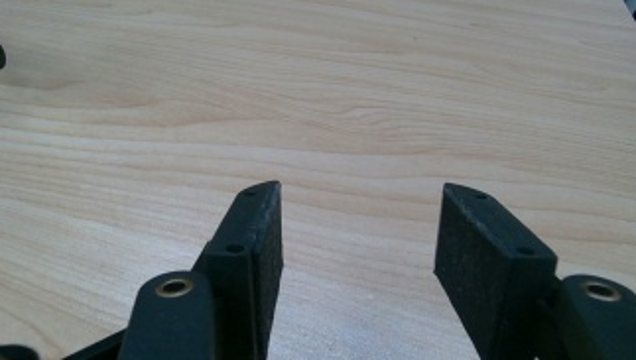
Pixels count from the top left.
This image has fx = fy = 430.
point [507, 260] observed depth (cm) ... 7.1
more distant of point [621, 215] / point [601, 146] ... point [601, 146]
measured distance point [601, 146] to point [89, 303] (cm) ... 23.6
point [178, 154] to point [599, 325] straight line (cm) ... 17.5
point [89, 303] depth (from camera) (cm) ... 14.0
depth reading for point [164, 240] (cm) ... 16.1
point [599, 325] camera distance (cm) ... 5.8
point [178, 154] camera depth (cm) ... 19.6
